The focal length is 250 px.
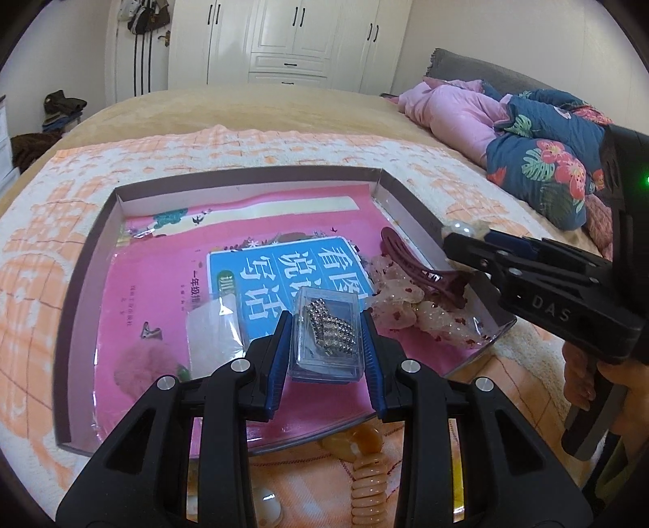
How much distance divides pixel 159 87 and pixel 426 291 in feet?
10.43

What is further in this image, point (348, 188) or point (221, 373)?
point (348, 188)

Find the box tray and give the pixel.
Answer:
(87, 260)

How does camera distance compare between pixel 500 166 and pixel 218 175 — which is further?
pixel 500 166

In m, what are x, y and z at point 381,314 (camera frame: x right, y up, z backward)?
(0.033, -0.032, -0.141)

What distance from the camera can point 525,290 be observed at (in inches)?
3.29

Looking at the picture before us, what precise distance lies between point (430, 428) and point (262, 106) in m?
0.81

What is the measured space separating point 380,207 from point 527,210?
44.9 centimetres

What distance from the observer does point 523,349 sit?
0.16 m

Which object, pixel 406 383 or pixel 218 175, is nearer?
pixel 406 383

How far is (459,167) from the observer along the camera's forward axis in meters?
0.52

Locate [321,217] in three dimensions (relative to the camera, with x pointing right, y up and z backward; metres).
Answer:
(-0.003, 0.042, -0.250)

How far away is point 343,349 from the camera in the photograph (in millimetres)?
103

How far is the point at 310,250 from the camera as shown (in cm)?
20.9

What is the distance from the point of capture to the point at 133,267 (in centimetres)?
16.0

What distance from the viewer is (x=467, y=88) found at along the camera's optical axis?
1.11m

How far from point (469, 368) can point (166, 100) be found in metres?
1.18

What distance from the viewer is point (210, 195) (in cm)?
22.6
